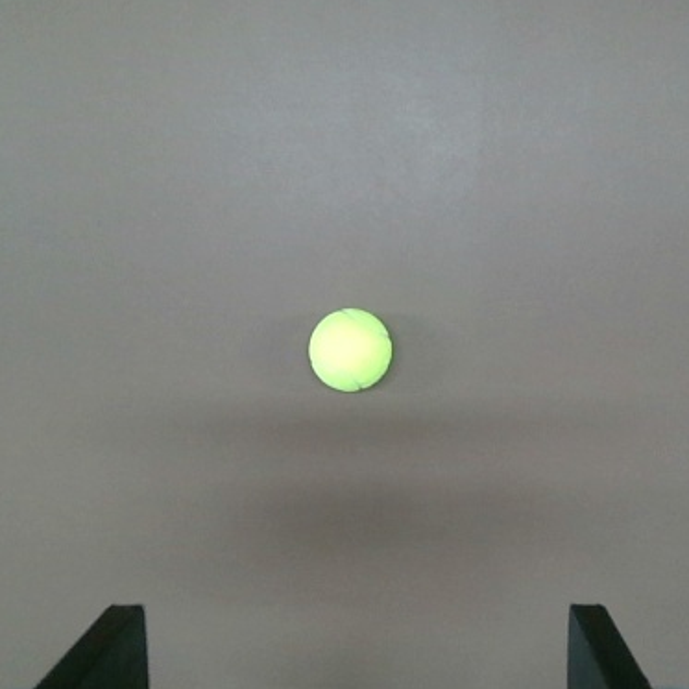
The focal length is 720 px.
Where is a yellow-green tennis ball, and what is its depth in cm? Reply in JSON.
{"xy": [351, 338], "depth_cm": 55.9}
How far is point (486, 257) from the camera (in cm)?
59.5
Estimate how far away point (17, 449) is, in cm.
62.0
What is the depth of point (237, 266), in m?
0.597
